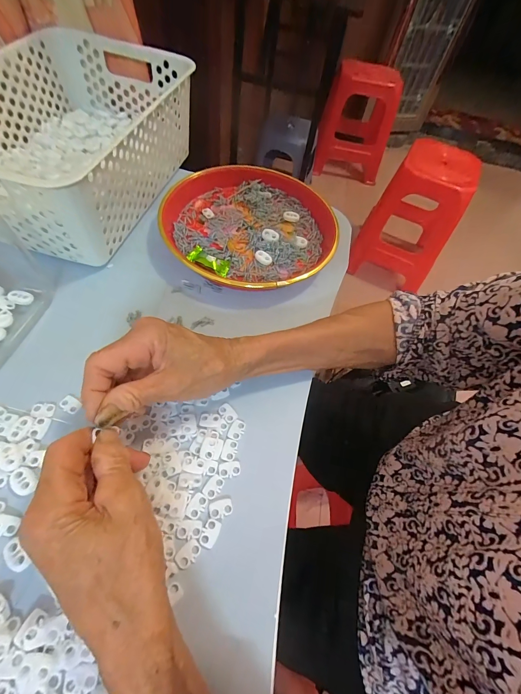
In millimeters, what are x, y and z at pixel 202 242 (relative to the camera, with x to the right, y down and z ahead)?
(-74, -131, 390)

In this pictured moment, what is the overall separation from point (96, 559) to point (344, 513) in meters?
0.409

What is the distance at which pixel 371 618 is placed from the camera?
32.1 centimetres

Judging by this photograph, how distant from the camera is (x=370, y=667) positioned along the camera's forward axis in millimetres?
312

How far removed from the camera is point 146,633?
0.495 feet

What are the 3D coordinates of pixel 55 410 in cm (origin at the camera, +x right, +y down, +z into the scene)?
(-17.7, 5.5, 26.8)

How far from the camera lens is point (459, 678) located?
0.743 feet

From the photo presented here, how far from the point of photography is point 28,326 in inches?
12.00

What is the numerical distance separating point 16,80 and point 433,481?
26.23 inches

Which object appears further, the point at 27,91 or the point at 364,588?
the point at 27,91

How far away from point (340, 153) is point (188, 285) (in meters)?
2.102

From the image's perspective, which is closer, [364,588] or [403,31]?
[364,588]

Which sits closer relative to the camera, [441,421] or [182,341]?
[182,341]

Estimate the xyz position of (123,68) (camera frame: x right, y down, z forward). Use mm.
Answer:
(-194, -395, 439)

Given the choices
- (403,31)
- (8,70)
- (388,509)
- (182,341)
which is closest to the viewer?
(182,341)

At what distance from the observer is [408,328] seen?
0.302 m

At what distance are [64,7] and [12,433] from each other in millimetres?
537

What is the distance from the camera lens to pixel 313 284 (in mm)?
380

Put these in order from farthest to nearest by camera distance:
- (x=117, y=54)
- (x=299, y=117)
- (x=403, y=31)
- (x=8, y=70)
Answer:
(x=299, y=117) > (x=403, y=31) > (x=117, y=54) > (x=8, y=70)

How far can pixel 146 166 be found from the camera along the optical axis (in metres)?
0.376

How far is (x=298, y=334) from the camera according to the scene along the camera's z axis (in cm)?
27.9

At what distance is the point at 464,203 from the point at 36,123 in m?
1.290

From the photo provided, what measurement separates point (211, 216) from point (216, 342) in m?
0.244
